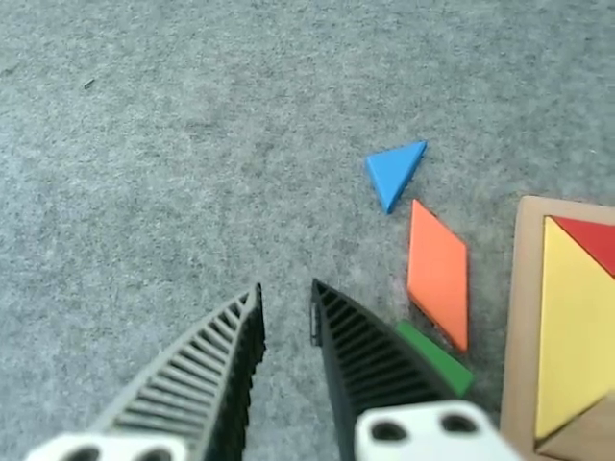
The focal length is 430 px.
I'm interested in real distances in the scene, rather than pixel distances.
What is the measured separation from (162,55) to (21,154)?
0.110 meters

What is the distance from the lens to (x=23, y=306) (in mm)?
219

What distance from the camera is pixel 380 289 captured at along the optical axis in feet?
0.665

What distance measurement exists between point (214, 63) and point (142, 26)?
7.3 cm

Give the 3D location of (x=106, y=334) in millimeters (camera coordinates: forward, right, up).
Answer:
(208, -96, -49)

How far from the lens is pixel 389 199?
8.48 inches

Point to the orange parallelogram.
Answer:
[438, 271]

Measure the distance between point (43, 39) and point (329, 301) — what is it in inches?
12.82

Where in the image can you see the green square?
(437, 355)

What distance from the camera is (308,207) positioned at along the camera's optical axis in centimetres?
22.8

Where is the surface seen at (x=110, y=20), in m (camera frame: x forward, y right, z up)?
(0.322, -0.146, 0.156)

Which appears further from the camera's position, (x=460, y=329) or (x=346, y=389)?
(x=460, y=329)

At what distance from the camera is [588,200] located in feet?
0.695

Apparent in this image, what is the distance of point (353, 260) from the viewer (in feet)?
0.692

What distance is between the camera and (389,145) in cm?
24.2

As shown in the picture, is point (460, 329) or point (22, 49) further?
point (22, 49)

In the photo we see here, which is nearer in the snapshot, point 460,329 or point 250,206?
point 460,329

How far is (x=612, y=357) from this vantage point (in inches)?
6.68

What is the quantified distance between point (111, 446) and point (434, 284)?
0.492ft
